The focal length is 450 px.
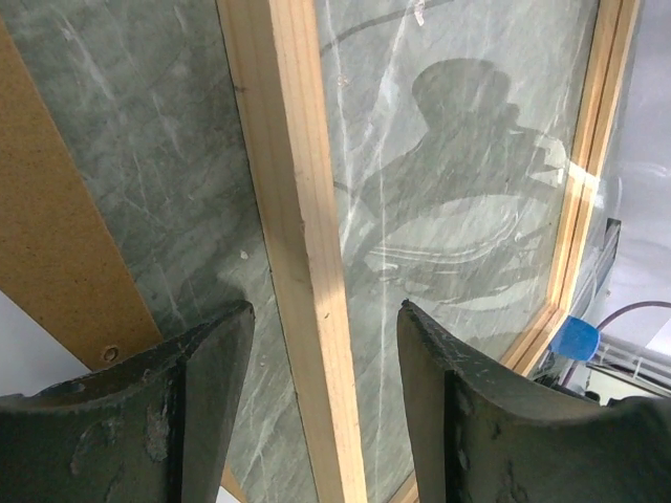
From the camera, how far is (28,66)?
88mm

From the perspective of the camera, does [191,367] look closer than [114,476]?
No

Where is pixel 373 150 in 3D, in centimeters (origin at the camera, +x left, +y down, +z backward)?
(-1.5, -4.0, -17.8)

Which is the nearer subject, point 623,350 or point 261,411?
point 261,411

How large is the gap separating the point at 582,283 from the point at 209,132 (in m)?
0.583

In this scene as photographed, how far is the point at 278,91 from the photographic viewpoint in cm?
11.2

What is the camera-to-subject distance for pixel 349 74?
156 mm

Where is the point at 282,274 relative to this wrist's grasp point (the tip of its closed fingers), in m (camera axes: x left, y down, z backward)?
(0.012, -0.011, -0.001)

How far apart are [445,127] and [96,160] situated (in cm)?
15.7

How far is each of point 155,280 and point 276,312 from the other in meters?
0.051

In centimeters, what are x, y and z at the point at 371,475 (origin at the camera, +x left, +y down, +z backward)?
(-2.2, 13.5, -27.1)

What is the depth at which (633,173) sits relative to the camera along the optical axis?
23.09 inches

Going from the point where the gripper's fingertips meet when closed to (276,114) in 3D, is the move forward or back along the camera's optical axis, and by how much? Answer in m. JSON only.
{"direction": "back", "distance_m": 0.033}

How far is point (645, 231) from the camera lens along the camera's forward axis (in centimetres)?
63.3

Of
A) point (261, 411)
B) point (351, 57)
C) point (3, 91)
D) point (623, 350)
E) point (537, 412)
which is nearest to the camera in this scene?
point (537, 412)

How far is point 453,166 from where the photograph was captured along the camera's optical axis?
231 millimetres

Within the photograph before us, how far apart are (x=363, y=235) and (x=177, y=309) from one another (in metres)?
0.085

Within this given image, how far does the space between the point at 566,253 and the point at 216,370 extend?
410mm

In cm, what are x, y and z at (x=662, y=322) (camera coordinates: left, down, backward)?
(-52.5, 11.4, -71.7)

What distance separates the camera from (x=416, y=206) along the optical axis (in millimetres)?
215

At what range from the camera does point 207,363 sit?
0.350 feet

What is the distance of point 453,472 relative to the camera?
77 mm

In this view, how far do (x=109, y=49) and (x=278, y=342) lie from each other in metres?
0.110

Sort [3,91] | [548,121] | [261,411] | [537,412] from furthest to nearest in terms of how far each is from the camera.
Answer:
[548,121] → [261,411] → [3,91] → [537,412]

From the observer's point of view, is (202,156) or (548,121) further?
(548,121)

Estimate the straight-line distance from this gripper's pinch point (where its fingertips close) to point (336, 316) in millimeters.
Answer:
11

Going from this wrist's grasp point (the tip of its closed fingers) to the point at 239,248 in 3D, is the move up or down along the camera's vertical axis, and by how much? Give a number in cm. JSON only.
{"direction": "up", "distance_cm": 1.9}
